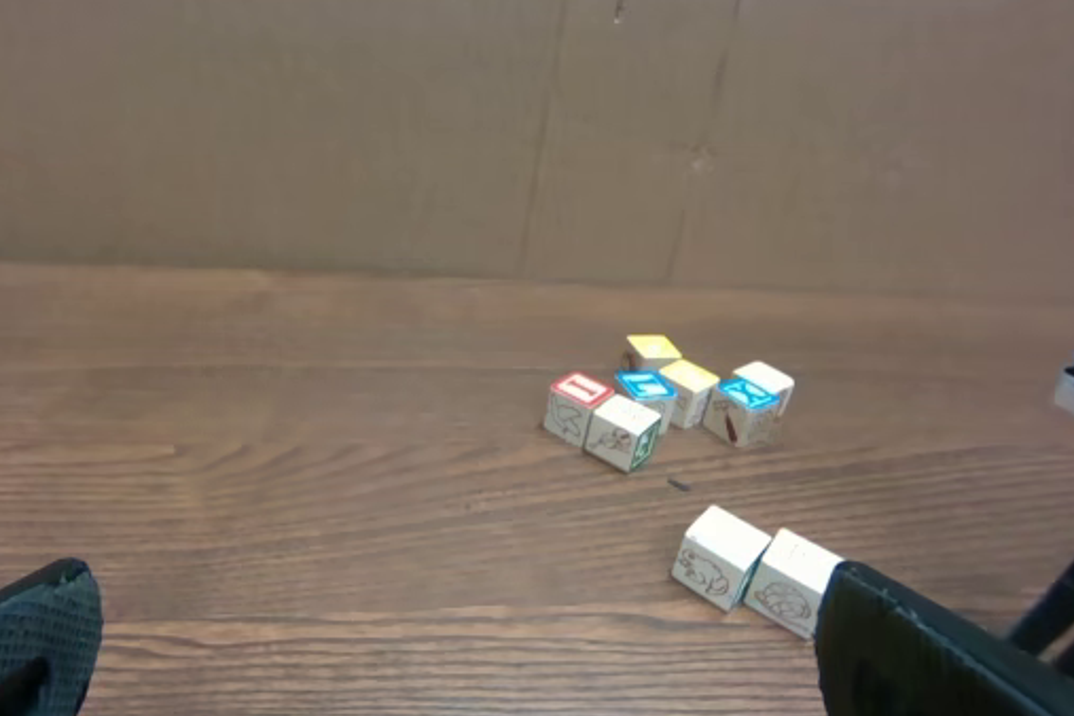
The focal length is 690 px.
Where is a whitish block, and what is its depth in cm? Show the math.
Pixel: (725, 543)
Edge pixels: (699, 591), (736, 520)
Size in pixels = √((736 - 699)² + (591 - 520)²) = 80 px
True size ≈ 3.8 cm
Depth = focal length × true size / size in pixels = 690 × 3.8 / 80 = 32.8 cm
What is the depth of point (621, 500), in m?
0.378
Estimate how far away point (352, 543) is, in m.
0.334
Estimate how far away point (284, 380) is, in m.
0.456
